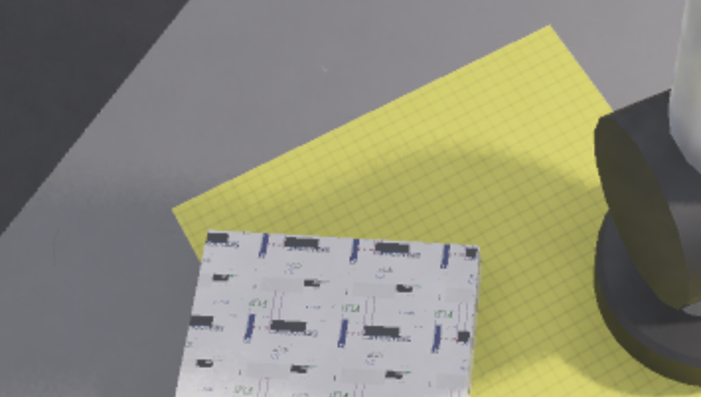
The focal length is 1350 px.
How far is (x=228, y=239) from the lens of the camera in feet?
2.609

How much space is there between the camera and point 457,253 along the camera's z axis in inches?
30.45

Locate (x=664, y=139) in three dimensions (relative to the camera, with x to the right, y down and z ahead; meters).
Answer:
(0.147, -0.028, 0.623)

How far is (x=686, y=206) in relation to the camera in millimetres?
612

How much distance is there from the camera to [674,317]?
733 millimetres

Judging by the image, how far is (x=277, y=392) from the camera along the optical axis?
2.444 ft

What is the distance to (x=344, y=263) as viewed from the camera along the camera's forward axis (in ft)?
2.555

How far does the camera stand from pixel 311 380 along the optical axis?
0.746 m

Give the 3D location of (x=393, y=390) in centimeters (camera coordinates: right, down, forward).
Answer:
(2.4, 10.5, 73.7)

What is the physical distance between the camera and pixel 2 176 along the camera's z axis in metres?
1.886

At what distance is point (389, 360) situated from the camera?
746 millimetres
